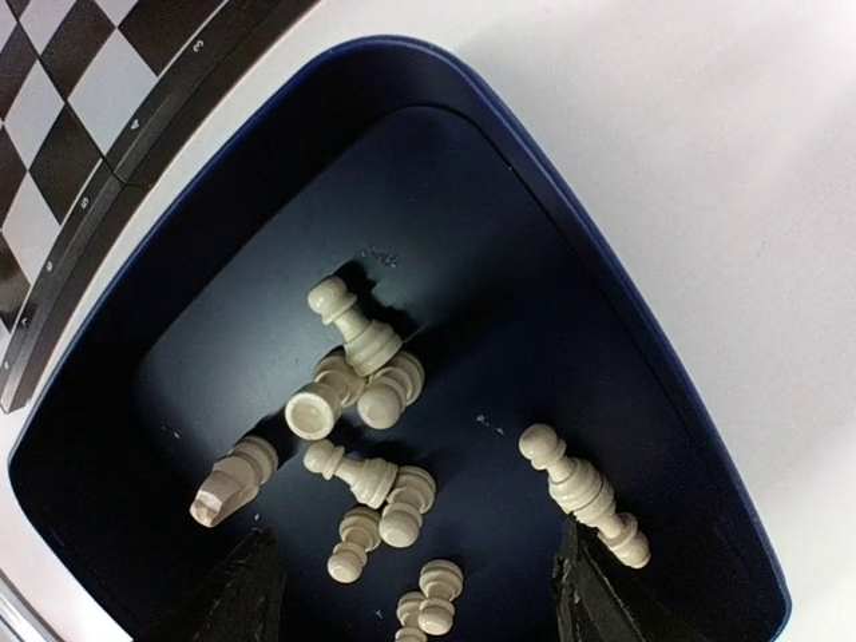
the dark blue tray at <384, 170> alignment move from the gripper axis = left: 0.8 centimetres / up: 7.1 centimetres
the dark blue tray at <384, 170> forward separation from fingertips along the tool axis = 6.9 centimetres
